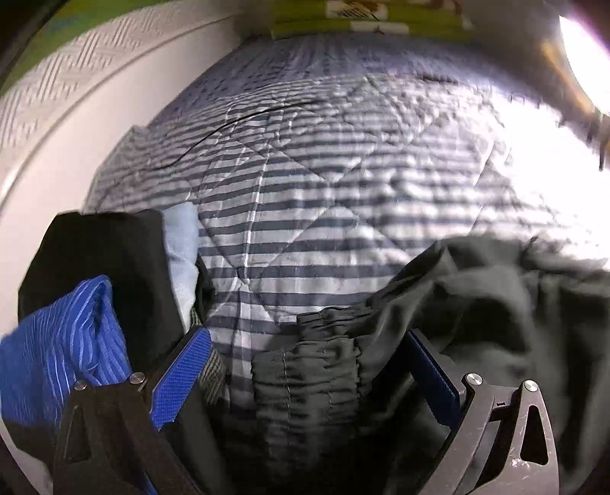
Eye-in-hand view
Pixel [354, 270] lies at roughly 18 centimetres from the camera.
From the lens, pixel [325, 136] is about 26 centimetres away.
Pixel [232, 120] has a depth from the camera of 33 centimetres.
